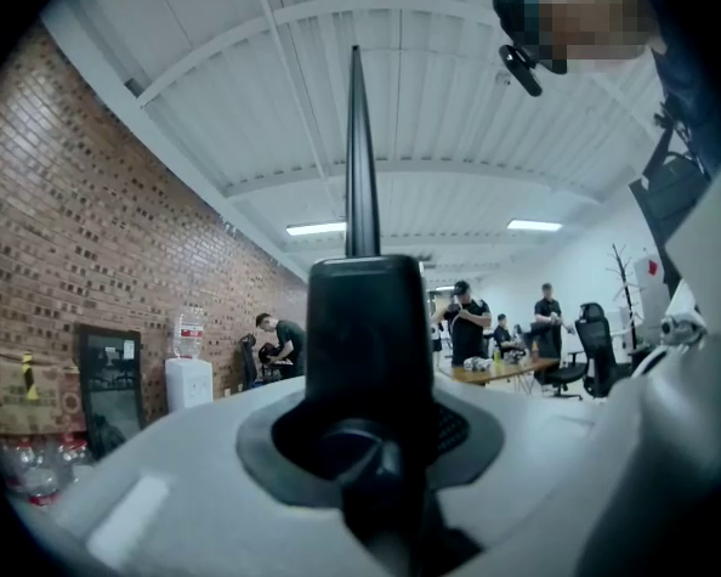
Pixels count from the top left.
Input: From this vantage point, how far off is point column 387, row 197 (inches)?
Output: It's roughly 81.8 in from the lens.
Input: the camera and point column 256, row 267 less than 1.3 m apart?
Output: no
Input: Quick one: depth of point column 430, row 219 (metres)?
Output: 2.506 m.
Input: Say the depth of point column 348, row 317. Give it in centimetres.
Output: It's roughly 7.0 cm from the lens.
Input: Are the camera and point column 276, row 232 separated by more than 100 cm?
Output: yes
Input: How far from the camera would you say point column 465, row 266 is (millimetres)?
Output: Depth: 4171 mm.
